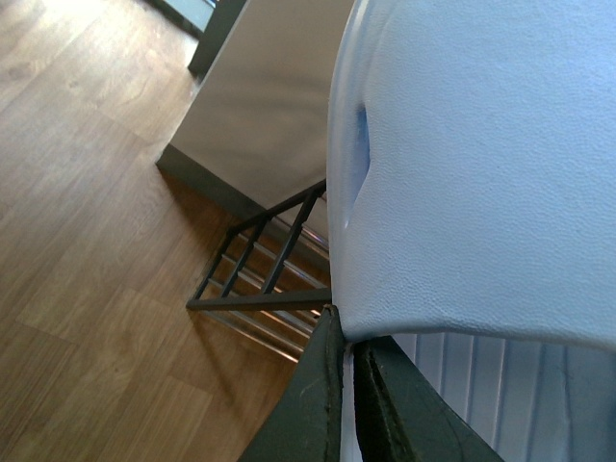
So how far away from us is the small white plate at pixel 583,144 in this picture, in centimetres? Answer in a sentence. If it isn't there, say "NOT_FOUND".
NOT_FOUND

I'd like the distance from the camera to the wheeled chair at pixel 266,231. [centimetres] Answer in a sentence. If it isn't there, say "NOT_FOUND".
NOT_FOUND

